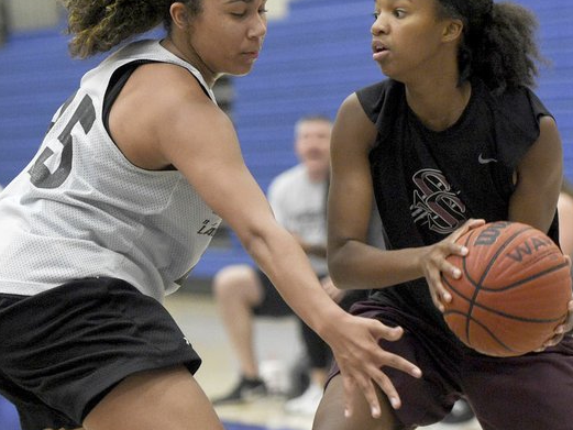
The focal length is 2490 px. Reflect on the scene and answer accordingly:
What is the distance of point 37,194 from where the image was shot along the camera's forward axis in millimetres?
4942

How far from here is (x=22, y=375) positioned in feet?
16.0

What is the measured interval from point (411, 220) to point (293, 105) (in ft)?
50.4

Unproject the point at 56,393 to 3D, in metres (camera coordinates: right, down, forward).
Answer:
(-0.44, 0.34, 4.79)

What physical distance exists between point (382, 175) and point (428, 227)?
153 millimetres

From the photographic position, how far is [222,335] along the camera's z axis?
65.3 feet

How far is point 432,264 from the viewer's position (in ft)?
16.0

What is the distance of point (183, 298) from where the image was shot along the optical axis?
22.6m

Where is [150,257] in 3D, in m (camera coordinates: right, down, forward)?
(-0.27, 0.09, 5.00)

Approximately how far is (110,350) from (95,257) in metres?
0.21

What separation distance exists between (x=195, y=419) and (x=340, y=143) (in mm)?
1015

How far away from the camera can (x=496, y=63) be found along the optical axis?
17.7 ft

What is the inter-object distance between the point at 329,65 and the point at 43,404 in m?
15.2

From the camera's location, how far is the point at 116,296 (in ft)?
15.8

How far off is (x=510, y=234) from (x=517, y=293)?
0.44 feet

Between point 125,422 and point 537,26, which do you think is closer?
point 125,422

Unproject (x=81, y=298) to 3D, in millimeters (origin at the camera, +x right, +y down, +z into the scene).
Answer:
(-392, 160, 4788)

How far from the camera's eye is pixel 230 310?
1389 centimetres

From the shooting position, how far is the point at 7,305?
4.83 meters
